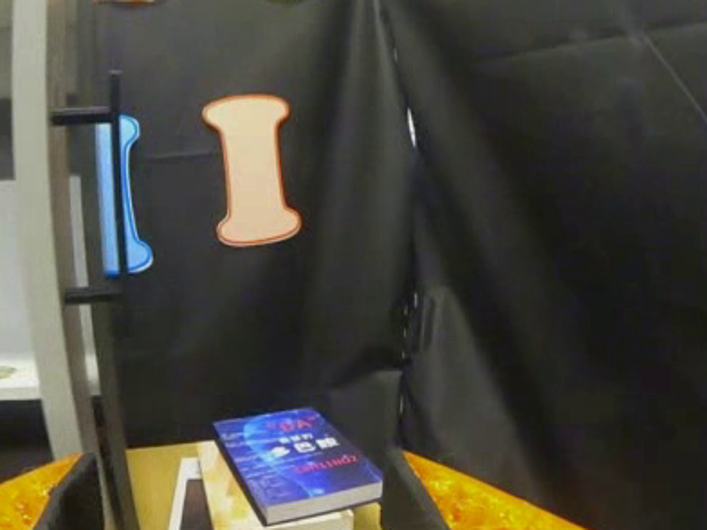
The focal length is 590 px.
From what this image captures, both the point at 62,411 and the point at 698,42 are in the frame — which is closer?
the point at 62,411

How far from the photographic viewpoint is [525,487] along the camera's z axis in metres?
0.96

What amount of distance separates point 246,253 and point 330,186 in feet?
0.74

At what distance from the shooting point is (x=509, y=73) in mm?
852

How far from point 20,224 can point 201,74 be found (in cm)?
87.3

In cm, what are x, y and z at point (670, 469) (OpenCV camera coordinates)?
(46.7, 33.4, 69.9)

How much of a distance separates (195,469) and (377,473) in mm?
309

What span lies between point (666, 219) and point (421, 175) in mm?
555

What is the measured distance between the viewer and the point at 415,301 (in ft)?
3.85

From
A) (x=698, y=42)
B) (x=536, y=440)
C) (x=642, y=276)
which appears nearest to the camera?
(x=698, y=42)

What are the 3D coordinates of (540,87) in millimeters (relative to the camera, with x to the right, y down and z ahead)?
(290, -291, 805)

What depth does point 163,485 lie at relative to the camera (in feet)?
2.67

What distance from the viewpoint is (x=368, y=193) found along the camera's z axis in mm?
1140

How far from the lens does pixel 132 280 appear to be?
3.174 feet

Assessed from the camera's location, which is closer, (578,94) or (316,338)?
(578,94)

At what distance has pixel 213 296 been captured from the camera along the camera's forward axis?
1.04 metres

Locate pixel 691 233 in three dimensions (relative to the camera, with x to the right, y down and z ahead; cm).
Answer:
(43.0, -3.4, 64.2)

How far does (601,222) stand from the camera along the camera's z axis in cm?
77.1

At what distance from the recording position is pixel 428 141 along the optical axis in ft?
3.54

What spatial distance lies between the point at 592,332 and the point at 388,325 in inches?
18.01

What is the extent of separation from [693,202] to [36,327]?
70.5 cm

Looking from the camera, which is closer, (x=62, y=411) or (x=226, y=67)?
(x=62, y=411)

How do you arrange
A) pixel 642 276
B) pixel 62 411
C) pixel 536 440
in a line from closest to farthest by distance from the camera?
pixel 62 411
pixel 642 276
pixel 536 440
